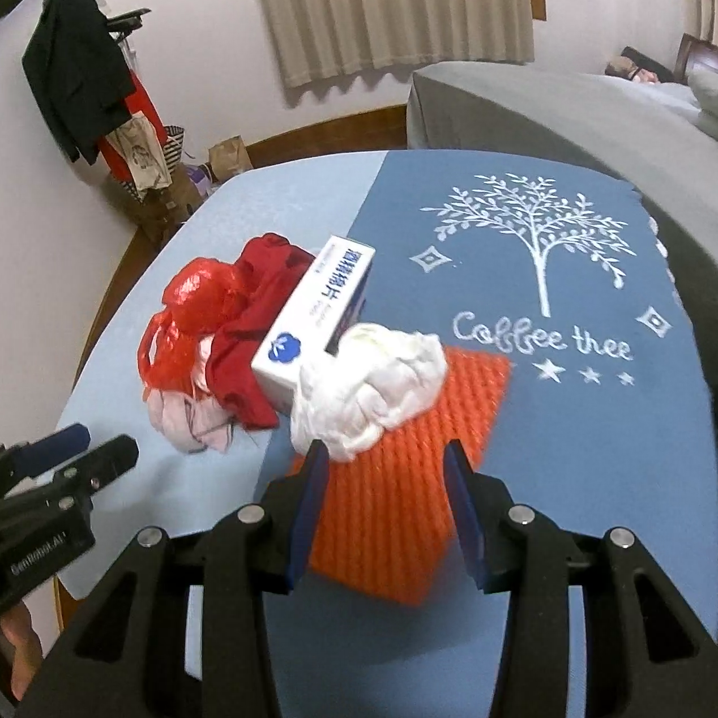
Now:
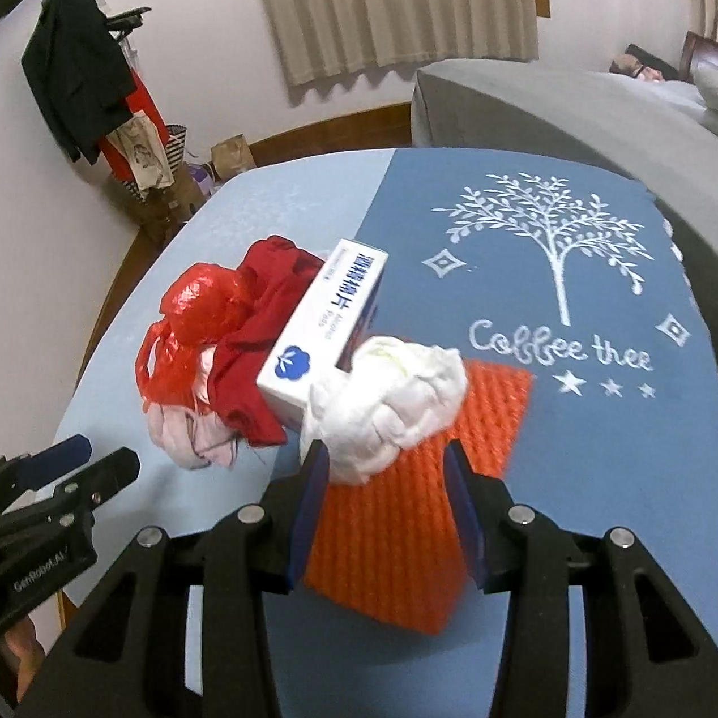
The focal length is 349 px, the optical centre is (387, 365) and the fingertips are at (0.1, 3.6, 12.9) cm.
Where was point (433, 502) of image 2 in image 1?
[415, 479]
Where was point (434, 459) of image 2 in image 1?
[416, 440]
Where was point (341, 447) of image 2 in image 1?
[328, 422]
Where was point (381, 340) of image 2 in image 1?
[366, 326]
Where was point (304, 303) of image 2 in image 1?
[296, 294]
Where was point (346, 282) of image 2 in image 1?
[336, 275]
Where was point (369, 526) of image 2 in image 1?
[355, 501]
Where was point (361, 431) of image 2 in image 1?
[346, 407]
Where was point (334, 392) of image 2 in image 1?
[322, 373]
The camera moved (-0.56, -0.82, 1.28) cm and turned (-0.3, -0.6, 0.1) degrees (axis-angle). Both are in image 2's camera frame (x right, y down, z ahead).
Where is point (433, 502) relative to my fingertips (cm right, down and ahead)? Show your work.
Same point in image 1: (415, 479)
Lens distortion: too large to triangulate
Depth ≈ 15.0 cm
Right of the camera ≈ 2.1 cm
Down from the camera ≈ 6.3 cm
From the fingertips = (right, down, depth) − fingertips = (2.1, 6.3, 15.0) − (0.1, 3.6, 12.9) = (2.0, 2.7, 2.1) cm
Is that point where the fingertips would close? no
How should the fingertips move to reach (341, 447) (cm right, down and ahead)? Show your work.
Same point in image 1: (328, 422)
Lens distortion: small
With the camera's turn undone = (328, 422) rotated by (0.3, 0.6, -0.1) degrees = (332, 420)
Shift in y = 420 − 447 = -27 px
Pixels from centre = 420 − 365 = 55 px
Depth = (focal length × move down − pixels from centre × move ahead) ÷ shift = (349 × (-0.82) − 55 × 1.28) ÷ (-27) = (-286.18 − 70.4) ÷ (-27) = -356.58 ÷ (-27) = 13.2 cm
Right of the camera = (x − centre x) × depth ÷ focal length = (341 − 387) × 13.2 ÷ 349 = -1.7 cm
Down from the camera = (y − centre y) × depth ÷ focal length = (447 − 365) × 13.2 ÷ 349 = 3.1 cm
From the fingertips = (right, down, depth) − fingertips = (-1.7, 3.1, 13.2) − (0.1, 3.6, 12.9) = (-1.8, -0.5, 0.3) cm
Is that point where the fingertips would close? yes
